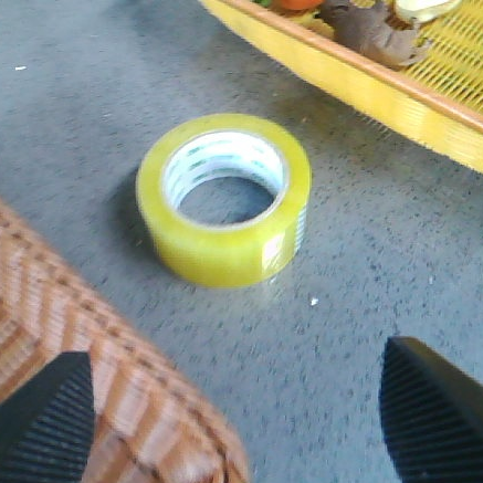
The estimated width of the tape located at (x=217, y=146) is 3.9in.
